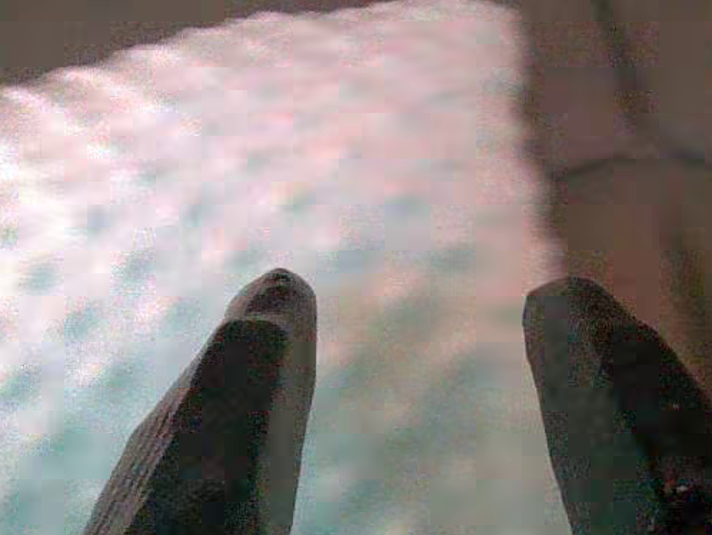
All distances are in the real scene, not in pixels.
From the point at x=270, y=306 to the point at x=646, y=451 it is 2.0 in.
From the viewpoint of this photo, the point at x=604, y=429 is 2.7 in away.
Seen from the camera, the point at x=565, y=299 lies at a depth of 3.5 in.
